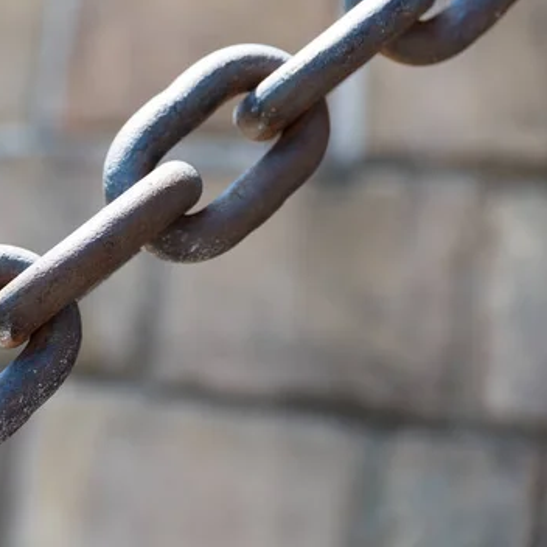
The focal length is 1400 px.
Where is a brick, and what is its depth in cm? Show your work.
Pixel: (336, 299)
Opposite edges: (159, 351), (470, 258)
Apparent size = √((470 − 159)² + (351 − 258)²) = 325 px
Actual size ≈ 27.0 cm
Depth = focal length × actual size ÷ apparent size = 1400 × 27.0 ÷ 325 = 116.3 cm
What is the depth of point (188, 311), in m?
1.194
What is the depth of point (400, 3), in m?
0.748
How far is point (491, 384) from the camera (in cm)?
113.1
